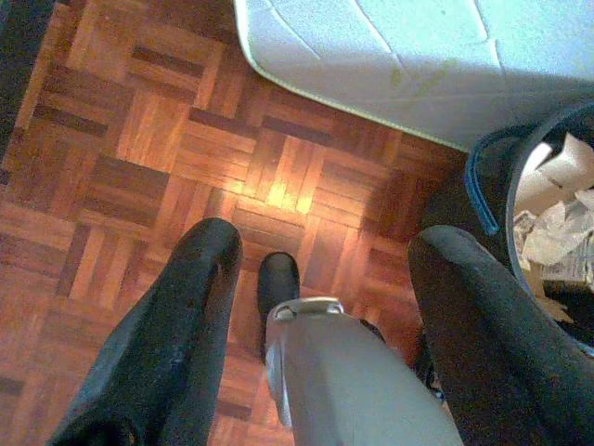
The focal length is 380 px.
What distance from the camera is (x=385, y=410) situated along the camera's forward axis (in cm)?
15.9

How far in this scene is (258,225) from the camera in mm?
637

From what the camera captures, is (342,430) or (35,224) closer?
(342,430)

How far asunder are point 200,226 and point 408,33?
38.5 centimetres

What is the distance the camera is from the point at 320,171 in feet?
2.121

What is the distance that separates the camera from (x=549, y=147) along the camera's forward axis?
1.533ft

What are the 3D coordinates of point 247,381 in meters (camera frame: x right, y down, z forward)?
(-0.089, 0.267, 0.635)

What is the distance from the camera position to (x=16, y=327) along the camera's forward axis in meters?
0.600

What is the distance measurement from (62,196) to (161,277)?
645 mm

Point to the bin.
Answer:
(493,186)

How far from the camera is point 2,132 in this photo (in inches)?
23.42

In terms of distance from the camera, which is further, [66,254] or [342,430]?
[66,254]

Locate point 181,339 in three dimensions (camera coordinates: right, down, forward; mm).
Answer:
(-19, 18, 60)

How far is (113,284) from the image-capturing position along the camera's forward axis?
2.013 feet

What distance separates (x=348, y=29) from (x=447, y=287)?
40.8 centimetres

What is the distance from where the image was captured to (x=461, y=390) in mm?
76

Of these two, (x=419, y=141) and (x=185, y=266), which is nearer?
(x=185, y=266)

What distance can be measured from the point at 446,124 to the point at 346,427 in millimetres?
531
